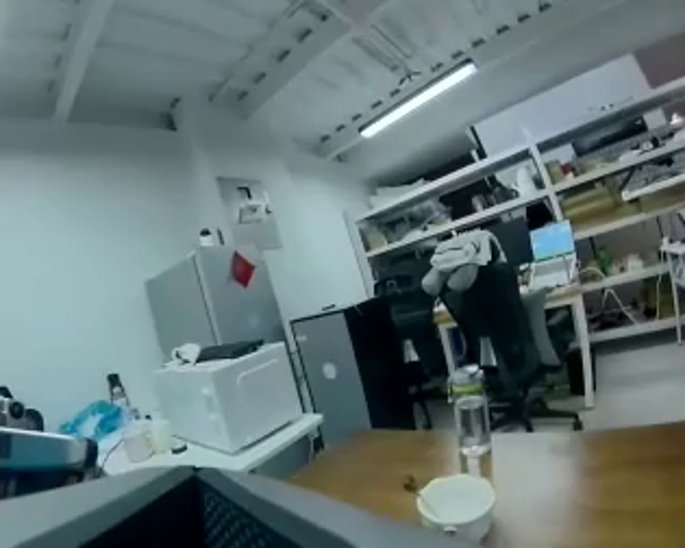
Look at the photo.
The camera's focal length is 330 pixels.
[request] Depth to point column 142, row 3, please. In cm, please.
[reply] The camera is 186.0 cm from point column 142, row 3.
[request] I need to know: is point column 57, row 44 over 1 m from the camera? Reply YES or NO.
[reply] YES
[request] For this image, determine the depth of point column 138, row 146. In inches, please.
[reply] It's roughly 103.8 in from the lens.
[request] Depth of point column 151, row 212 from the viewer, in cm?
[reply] Estimated at 255.3 cm.
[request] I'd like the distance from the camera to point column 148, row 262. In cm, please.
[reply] Point column 148, row 262 sits about 241.4 cm away.
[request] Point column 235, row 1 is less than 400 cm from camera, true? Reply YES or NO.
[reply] YES
